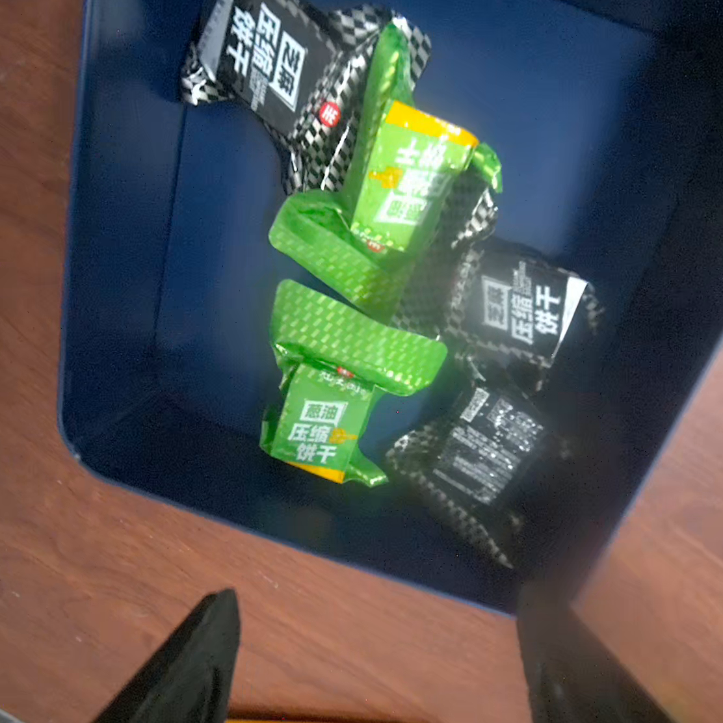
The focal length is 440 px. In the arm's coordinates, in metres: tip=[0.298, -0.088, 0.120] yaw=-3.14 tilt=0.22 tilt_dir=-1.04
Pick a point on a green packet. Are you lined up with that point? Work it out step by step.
Green packet: at (346, 359)
Spot straight below the gripper: (410, 405)
Error right in the image ≈ -0.024 m
Error up in the image ≈ 0.025 m
Image right, in the arm's axes = (cos(yaw), sin(yaw)) = (cos(-3.14), sin(-3.14)) = (-1.000, -0.002)
Image up, in the arm's axes = (-sin(yaw), cos(yaw)) = (0.002, -1.000)
Move = error right × image right + error up × image up = -0.024 × (-1.000, -0.002) + 0.025 × (0.002, -1.000) = (0.024, -0.025) m
Goal = tip + move = (0.298, -0.088) + (0.024, -0.025) = (0.322, -0.113) m
Length of the move = √(0.024² + (-0.025)²) = 0.035 m
Lined up (within 0.02 m)? 0.035 ≥ 0.02, so no
